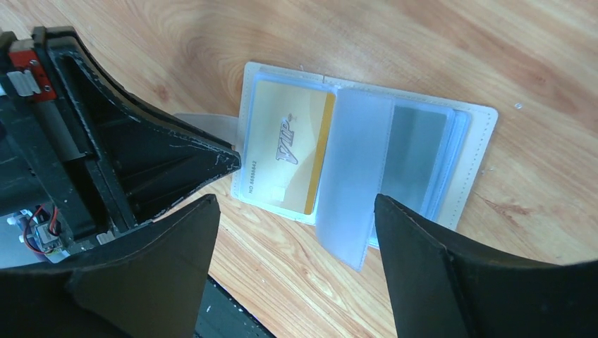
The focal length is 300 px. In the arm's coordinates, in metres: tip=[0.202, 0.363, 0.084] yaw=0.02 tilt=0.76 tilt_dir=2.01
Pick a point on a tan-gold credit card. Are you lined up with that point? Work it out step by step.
Tan-gold credit card: pixel (291, 108)
Where the gripper would land if lowered vertically: (321, 177)
Gap right in the image ≈ -0.022 m
Gap up in the image ≈ 0.046 m
Image right, in the arm's axes = (cos(yaw), sin(yaw)) = (cos(0.02), sin(0.02)) = (1.000, 0.020)
Image up, in the arm's axes = (-sin(yaw), cos(yaw)) = (-0.020, 1.000)
Move = gap right × image right + gap up × image up = -0.022 × (1.000, 0.020) + 0.046 × (-0.020, 1.000) = (-0.023, 0.046) m
New position = tip + move = (0.202, 0.363) + (-0.023, 0.046) = (0.179, 0.409) m
Length of the move = √((-0.023)² + 0.046²) = 0.051 m
Lined up (within 0.02 m)? 0.051 ≥ 0.02, so no
